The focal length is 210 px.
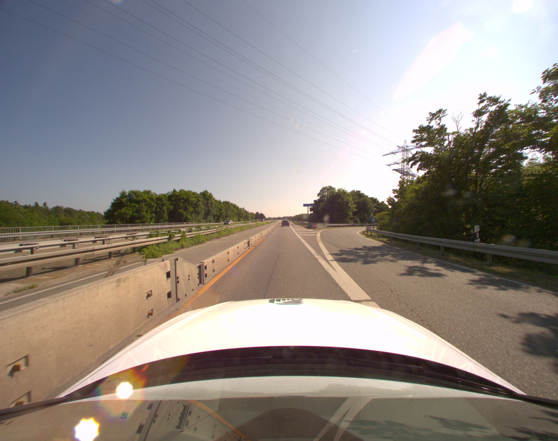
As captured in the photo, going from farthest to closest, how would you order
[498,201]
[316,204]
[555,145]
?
[316,204] > [498,201] > [555,145]

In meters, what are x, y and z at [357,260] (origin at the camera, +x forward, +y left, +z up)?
(7.92, -2.84, -1.53)

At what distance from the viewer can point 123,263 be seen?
799cm

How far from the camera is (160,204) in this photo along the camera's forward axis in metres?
40.3

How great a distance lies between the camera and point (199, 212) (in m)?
57.7

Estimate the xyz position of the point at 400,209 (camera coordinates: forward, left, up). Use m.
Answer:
(24.58, -13.80, 1.10)

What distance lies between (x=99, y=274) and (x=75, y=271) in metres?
0.73

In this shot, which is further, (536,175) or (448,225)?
(448,225)

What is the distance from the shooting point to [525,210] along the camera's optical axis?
9230mm

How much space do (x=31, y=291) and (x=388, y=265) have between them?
973 cm

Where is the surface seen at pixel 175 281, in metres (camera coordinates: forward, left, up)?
(3.83, 1.97, -1.12)

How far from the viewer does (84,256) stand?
696 cm

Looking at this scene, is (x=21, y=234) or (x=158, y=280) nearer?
(x=158, y=280)

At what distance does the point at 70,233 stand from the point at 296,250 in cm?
2391

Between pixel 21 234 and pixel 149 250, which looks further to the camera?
pixel 21 234

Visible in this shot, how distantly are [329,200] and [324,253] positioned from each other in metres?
49.9

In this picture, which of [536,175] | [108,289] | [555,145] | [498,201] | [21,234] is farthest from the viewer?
[21,234]

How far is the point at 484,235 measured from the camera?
1251cm

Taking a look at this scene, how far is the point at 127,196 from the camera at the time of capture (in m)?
40.4

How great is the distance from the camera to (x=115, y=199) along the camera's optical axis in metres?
39.5

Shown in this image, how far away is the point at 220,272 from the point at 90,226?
27136 mm

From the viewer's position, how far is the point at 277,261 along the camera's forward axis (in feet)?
25.6

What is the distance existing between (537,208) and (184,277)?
14.3 metres
